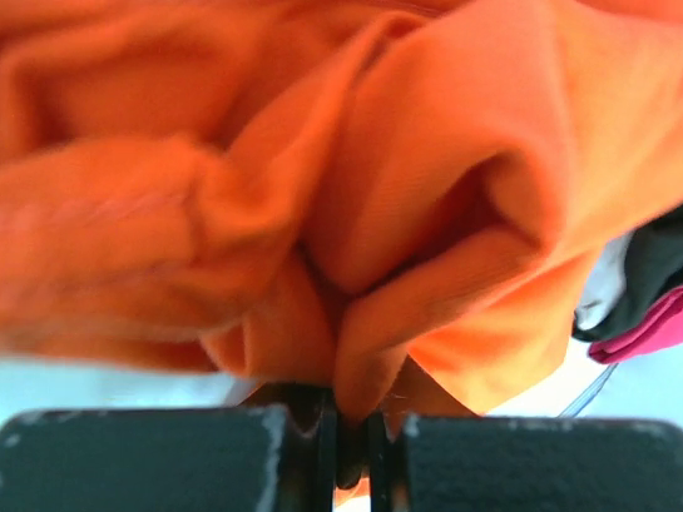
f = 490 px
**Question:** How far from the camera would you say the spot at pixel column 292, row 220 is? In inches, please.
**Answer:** Around 3.8 inches

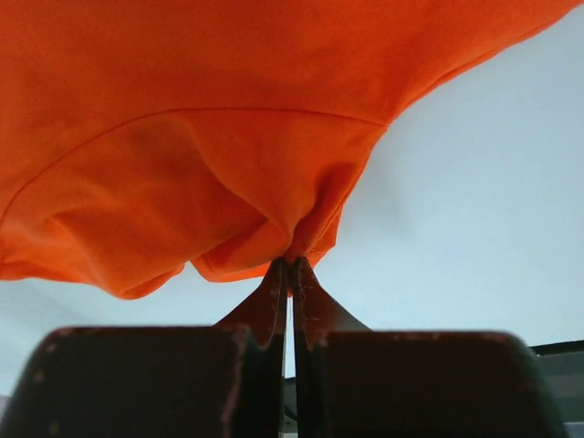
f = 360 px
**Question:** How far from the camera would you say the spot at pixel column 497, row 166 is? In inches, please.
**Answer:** Around 4.8 inches

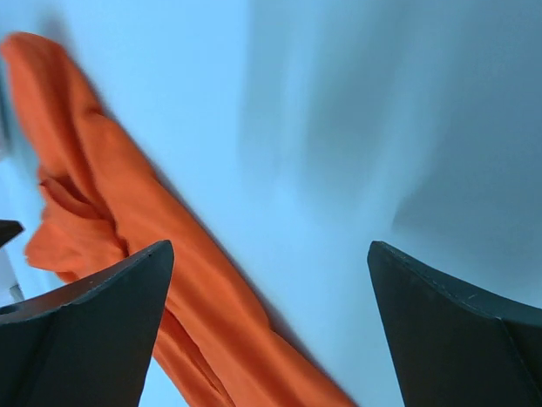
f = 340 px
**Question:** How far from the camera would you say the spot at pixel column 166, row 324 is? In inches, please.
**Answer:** Around 12.4 inches

